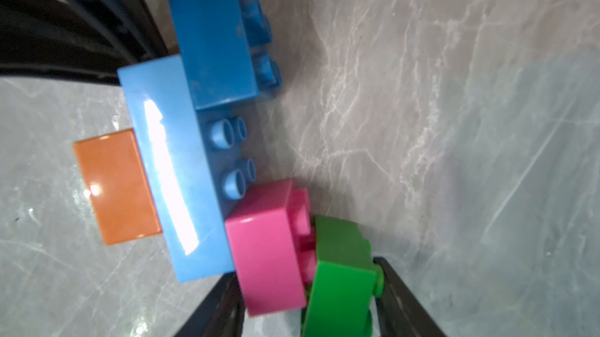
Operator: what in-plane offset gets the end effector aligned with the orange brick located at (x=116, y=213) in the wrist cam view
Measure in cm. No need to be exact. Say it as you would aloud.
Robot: Left: six centimetres and up: four centimetres
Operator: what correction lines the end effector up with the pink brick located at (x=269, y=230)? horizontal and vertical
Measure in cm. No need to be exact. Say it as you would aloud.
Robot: Left: one centimetre and up: three centimetres
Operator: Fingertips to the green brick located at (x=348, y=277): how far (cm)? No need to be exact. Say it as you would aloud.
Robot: Three centimetres
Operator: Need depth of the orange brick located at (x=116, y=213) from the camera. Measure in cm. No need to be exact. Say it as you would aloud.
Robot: Seven centimetres
